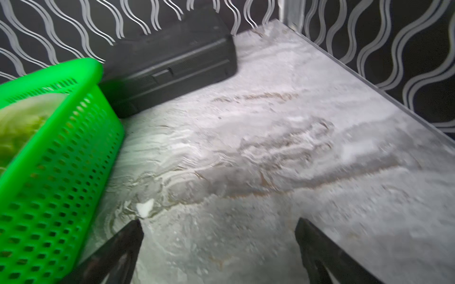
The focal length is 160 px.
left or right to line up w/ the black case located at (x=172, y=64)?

Pretty sure it's left.

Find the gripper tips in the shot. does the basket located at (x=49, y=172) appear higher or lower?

The basket located at (x=49, y=172) is higher in the shot.

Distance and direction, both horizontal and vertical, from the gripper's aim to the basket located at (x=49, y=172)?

149 mm to the left and 3 mm up.

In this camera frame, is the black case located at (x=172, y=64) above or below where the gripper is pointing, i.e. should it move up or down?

Should be up.

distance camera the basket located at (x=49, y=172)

Maybe 136 mm.

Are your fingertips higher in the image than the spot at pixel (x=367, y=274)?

Yes.

